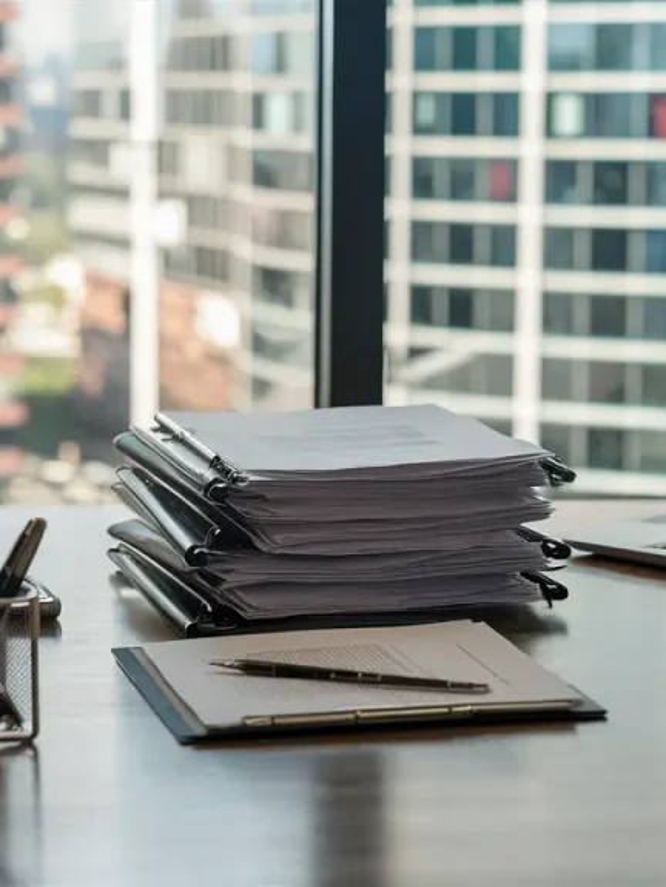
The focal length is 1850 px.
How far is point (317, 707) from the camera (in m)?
1.152
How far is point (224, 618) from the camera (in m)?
1.354
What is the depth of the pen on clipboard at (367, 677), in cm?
116.2
